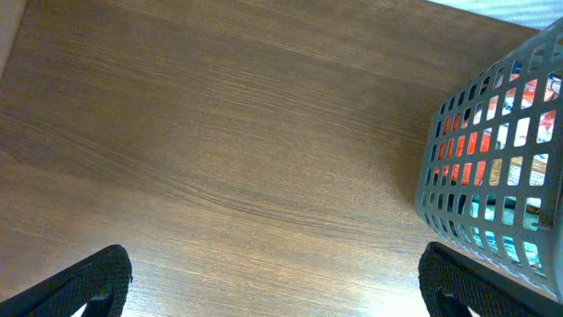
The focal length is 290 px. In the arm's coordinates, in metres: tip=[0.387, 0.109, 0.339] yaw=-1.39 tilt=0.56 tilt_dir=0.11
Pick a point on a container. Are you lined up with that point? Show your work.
Container: at (493, 167)
Where the gripper would land: (271, 203)
Error right in the picture: about 0.208 m
Error up in the picture: about 0.045 m
Picture right, in the arm's axes = (cos(yaw), sin(yaw)) = (cos(-1.39), sin(-1.39)) = (0.180, -0.984)
Picture up, in the arm's axes = (-sin(yaw), cos(yaw)) = (0.984, 0.180)
Move = error right * picture right + error up * picture up = 0.208 * (0.180, -0.984) + 0.045 * (0.984, 0.180) = (0.082, -0.197) m
Goal = tip + move = (0.387, 0.109) + (0.082, -0.197) = (0.469, -0.088) m
Length of the move = sqrt(0.082^2 + (-0.197)^2) = 0.213 m
Lined up (within 0.02 m)? 0.213 >= 0.02, so no
